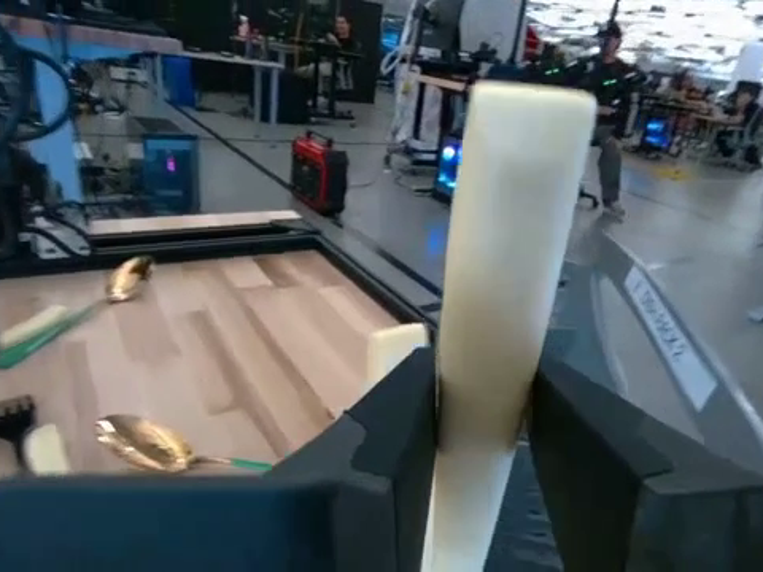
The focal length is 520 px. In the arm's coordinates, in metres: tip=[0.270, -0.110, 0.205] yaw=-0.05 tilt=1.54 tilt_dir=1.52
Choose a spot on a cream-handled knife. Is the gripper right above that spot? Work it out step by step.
Cream-handled knife: pixel (499, 270)
Where the gripper would land: below the picture
Gap right in the picture ≈ -0.003 m
Gap up in the picture ≈ -0.018 m, after correcting for the viewing angle (in raw pixels, the point is above the landing spot)
Picture right, in the arm's axes = (cos(yaw), sin(yaw)) = (cos(-0.05), sin(-0.05)) = (0.999, -0.050)
Picture up, in the arm's axes = (-sin(yaw), cos(yaw)) = (0.050, 0.999)
Move = gap right · picture right + gap up · picture up = -0.003 · (0.999, -0.050) + (-0.018) · (0.050, 0.999) = (-0.004, -0.018) m
Goal = tip + move = (0.270, -0.110) + (-0.004, -0.018) = (0.266, -0.128) m
Distance to move = √((-0.004)² + (-0.018)²) = 0.018 m
Lined up (within 0.02 m)? 0.018 < 0.02, so yes
